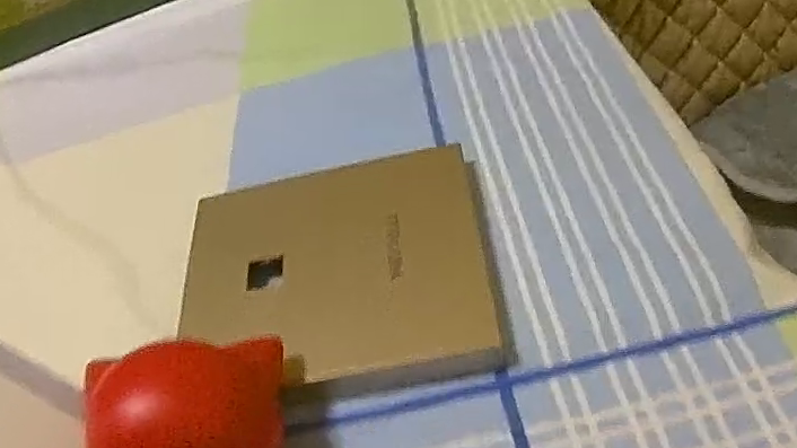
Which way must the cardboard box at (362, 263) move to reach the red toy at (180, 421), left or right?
Left
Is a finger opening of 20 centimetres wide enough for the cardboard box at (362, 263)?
Yes
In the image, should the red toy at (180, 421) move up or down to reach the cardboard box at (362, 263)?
Up
